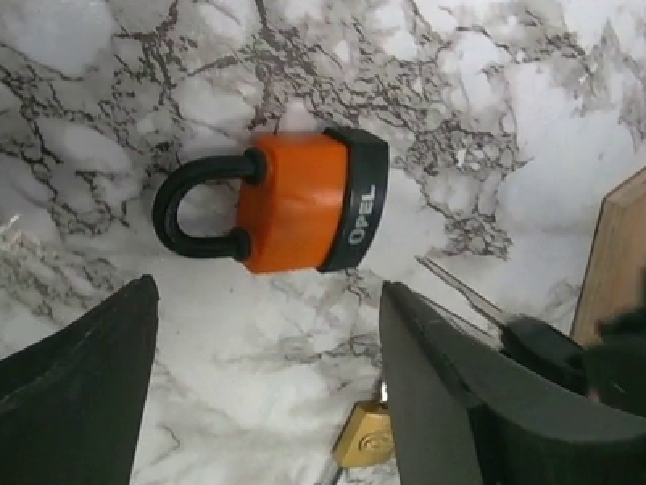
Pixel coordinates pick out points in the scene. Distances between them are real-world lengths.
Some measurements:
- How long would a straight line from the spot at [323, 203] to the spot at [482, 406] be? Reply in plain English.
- Approximately 4.5 in.
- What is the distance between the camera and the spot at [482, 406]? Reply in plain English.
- 3.1 in.
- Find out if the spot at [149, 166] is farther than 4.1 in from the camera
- Yes
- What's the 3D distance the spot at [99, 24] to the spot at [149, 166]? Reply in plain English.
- Close to 1.6 in.
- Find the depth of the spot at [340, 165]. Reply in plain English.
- Maybe 7.4 in.
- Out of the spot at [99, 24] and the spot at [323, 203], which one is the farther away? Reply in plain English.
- The spot at [323, 203] is the farther one.
